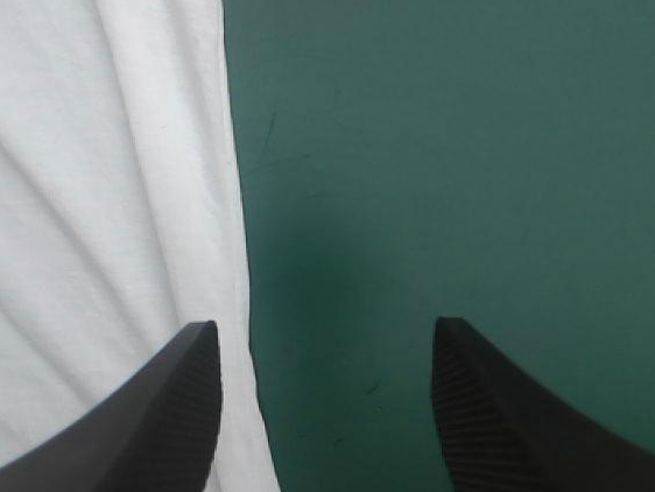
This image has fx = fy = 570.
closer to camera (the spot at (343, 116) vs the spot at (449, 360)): spot at (449, 360)
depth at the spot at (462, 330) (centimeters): 11.2
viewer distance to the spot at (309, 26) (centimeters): 30.0
